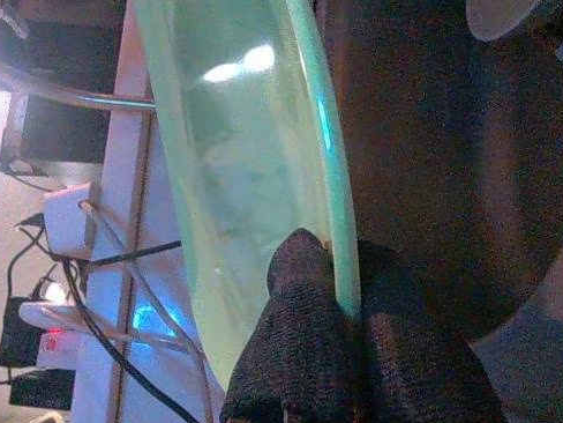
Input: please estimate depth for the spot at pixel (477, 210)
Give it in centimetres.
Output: About 43.5 cm
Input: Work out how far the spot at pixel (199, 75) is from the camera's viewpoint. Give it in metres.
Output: About 0.194 m
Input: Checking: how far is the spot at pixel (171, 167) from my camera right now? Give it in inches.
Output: About 9.2 in
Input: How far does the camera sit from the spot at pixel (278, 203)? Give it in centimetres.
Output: About 16.6 cm
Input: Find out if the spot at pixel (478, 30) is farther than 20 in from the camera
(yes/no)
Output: No
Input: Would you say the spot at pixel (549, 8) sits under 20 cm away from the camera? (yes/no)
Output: No
